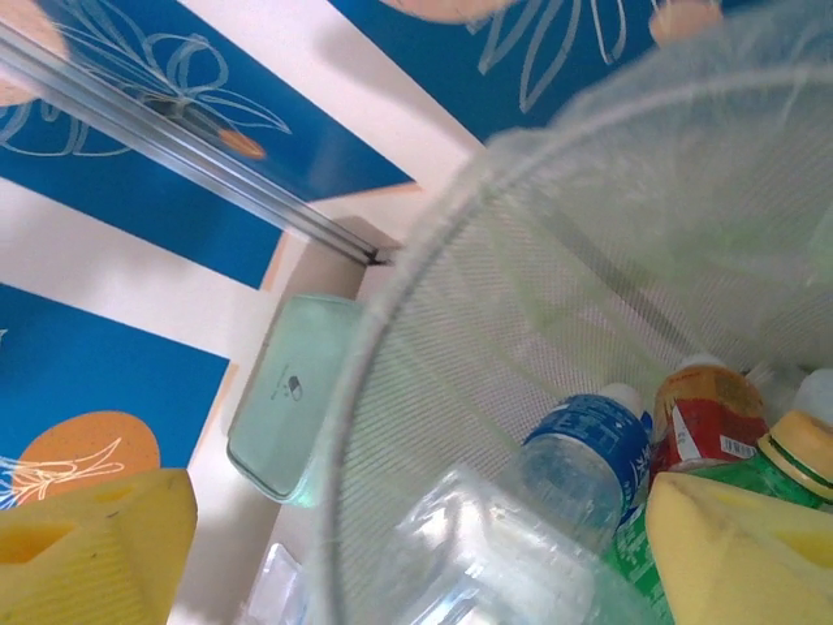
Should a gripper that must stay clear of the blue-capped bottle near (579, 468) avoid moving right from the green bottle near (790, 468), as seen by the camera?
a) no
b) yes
a)
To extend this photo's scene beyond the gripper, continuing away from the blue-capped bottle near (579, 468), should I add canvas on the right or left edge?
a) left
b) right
a)
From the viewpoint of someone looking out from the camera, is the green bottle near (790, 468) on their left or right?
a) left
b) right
b)
